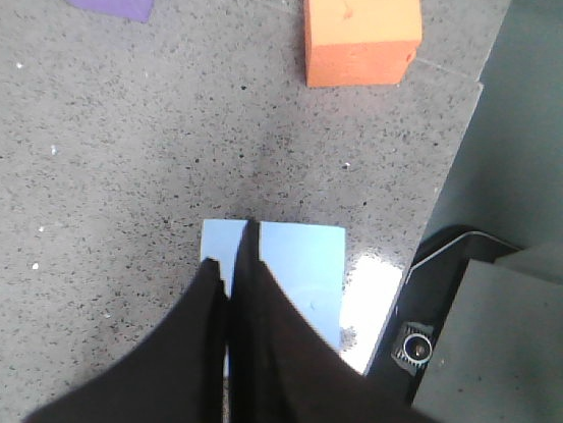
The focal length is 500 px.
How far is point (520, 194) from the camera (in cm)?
106.8
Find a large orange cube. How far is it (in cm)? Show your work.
Location: (362, 3)
Edges: (305, 23), (420, 23)
Size in pixels = 420 - 305 = 115 px
Real size ≈ 6.1 cm
Depth = focal length · real size / size in pixels = 500 · 6.1 / 115 = 26.5 cm
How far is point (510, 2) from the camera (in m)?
0.332
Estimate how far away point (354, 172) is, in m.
0.319
